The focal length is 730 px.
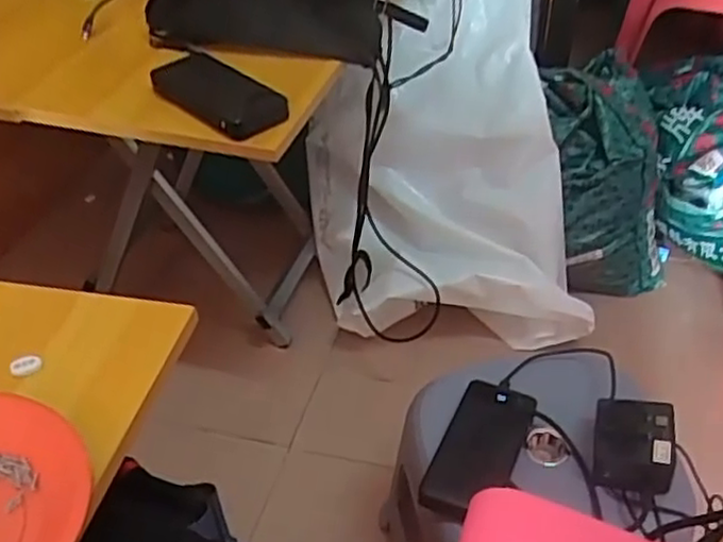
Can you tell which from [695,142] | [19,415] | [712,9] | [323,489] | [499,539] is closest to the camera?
[499,539]

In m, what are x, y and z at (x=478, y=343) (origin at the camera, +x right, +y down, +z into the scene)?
(0.195, 0.125, 1.193)

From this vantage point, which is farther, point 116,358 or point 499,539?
point 116,358

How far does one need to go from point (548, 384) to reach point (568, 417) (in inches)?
1.56

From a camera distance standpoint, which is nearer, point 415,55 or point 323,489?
point 323,489

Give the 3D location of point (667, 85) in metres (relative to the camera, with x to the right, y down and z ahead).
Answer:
(0.493, -0.290, 1.206)

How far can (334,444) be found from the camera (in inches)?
42.24

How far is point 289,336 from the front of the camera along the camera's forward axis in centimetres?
119.6

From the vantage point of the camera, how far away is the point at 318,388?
3.763ft

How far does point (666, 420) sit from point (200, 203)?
0.893m

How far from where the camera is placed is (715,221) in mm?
1176

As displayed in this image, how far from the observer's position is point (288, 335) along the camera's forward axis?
1.195 m

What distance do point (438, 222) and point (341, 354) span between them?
263 millimetres

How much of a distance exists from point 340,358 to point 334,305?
0.091 meters

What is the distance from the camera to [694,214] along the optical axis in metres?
1.191

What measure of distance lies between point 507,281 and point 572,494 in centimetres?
46.0

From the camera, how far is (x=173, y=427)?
1.070 metres

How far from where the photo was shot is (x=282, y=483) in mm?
1027

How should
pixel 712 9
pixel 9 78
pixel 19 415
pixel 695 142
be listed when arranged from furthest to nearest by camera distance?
pixel 712 9
pixel 695 142
pixel 9 78
pixel 19 415

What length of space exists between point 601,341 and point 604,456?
0.594 metres

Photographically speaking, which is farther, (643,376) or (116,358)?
(643,376)

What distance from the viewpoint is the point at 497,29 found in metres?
1.094

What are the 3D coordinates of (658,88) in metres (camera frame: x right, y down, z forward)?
(0.474, -0.282, 1.194)
